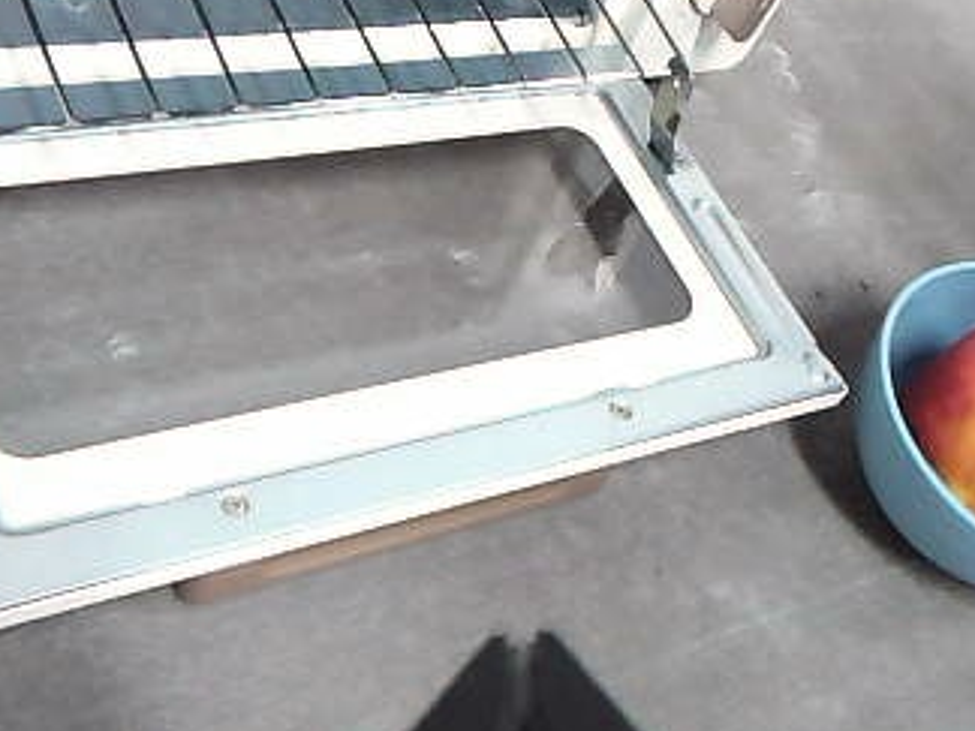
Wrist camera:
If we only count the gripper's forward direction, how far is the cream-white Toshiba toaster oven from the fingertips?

Roughly 329 millimetres

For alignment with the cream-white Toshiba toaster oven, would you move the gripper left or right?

Left

